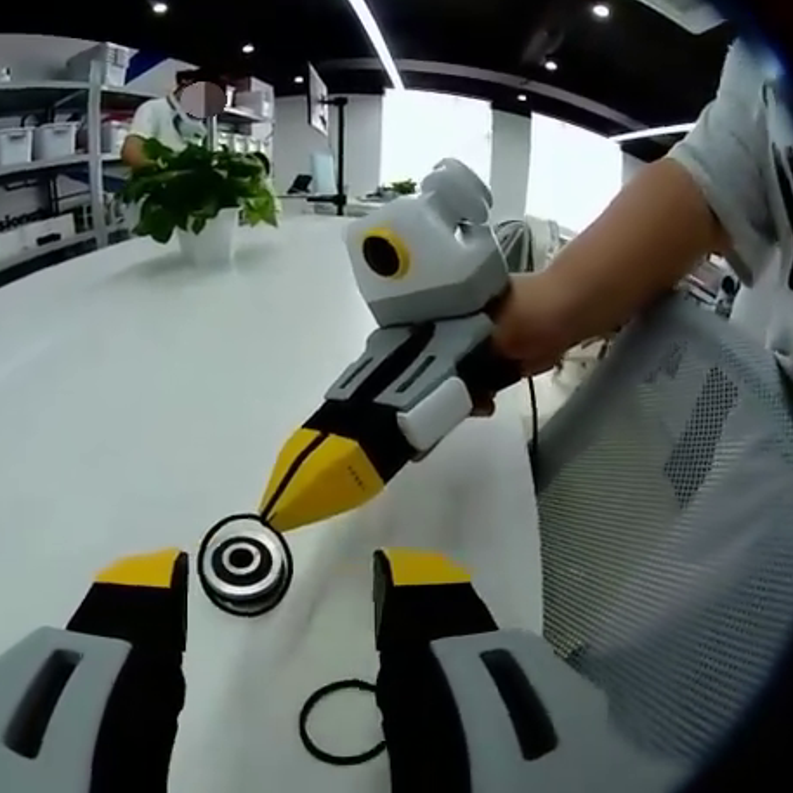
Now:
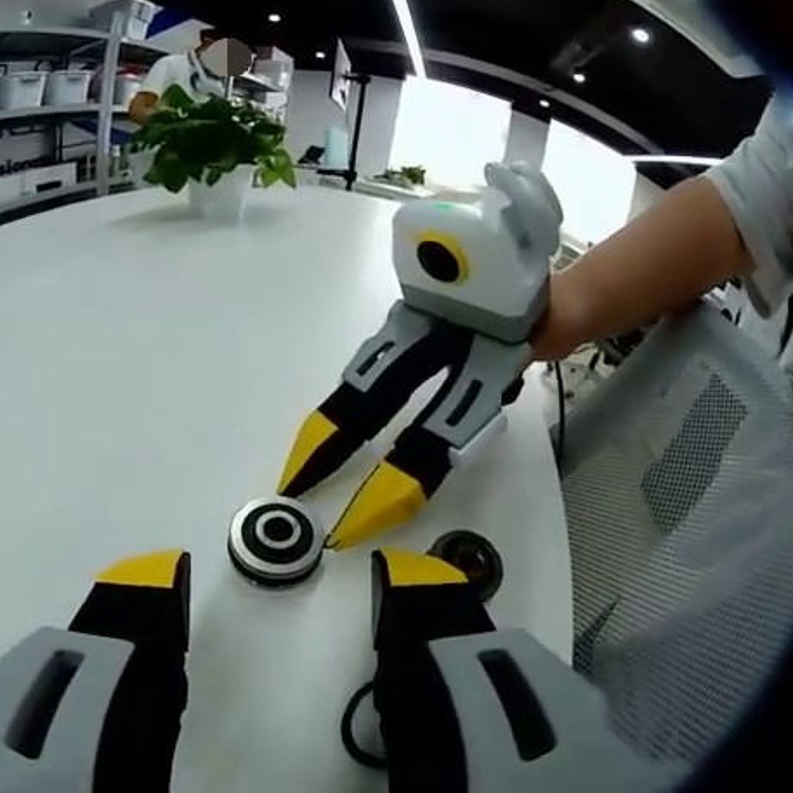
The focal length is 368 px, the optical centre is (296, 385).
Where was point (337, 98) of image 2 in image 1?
[317, 123]
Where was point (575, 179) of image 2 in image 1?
[563, 169]
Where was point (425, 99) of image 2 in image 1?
[407, 111]
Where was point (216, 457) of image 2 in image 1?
[199, 498]
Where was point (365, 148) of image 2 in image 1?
[351, 169]
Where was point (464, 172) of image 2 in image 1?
hidden
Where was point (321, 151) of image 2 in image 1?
[309, 179]
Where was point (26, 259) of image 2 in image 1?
[30, 321]
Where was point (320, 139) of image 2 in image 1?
[306, 167]
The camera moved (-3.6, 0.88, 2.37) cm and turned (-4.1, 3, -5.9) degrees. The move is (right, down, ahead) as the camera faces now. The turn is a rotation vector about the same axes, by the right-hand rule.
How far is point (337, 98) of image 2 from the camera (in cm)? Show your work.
Match in image 1: (317, 123)
Lens distortion: too large to triangulate
Depth by eye ~ 152.1 cm
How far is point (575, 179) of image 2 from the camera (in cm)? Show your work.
Match in image 1: (563, 169)
Lens distortion: too large to triangulate
Depth by eye ~ 349.6 cm
